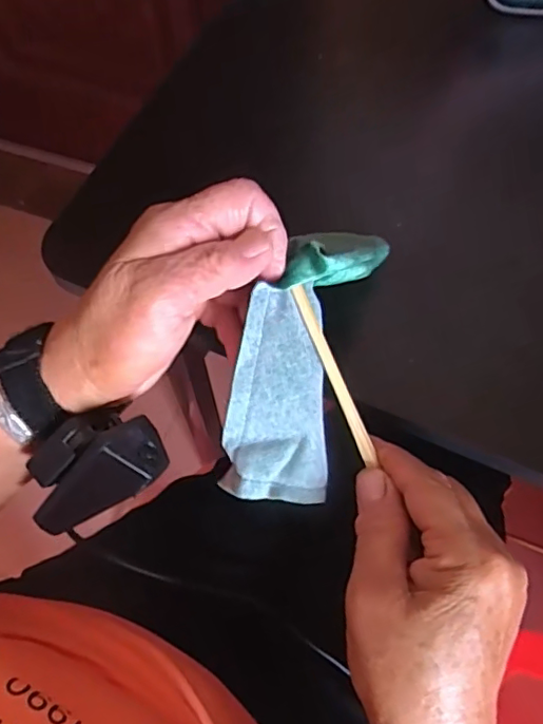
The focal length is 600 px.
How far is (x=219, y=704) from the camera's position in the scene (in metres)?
0.307

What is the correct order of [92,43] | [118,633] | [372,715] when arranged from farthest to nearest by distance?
[92,43]
[118,633]
[372,715]

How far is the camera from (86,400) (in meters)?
0.263

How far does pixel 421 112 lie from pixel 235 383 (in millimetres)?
360

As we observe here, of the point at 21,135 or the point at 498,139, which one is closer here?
the point at 498,139

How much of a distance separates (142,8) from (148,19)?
0.021m

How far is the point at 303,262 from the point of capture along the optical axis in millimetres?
273

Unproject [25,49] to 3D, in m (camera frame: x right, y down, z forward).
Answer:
(-0.476, -0.603, 1.177)

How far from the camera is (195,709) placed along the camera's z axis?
11.38 inches

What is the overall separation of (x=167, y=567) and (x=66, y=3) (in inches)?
40.20

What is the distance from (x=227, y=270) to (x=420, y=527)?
0.135 m

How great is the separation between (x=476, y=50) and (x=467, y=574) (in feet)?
1.362

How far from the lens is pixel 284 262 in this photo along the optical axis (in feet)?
0.889

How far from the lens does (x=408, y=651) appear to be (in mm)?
225

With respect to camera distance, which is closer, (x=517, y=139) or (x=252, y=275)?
(x=252, y=275)

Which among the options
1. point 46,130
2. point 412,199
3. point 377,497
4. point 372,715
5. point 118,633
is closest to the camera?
point 372,715

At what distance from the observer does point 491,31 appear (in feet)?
1.526

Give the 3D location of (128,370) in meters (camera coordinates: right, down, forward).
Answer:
(-0.060, 0.004, 0.251)

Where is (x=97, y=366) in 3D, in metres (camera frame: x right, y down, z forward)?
(-0.073, 0.002, 0.250)

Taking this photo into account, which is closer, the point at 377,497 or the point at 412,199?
the point at 377,497

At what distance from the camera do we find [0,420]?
26.3cm

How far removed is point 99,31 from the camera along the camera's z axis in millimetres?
1106

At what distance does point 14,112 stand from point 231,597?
1.245 meters
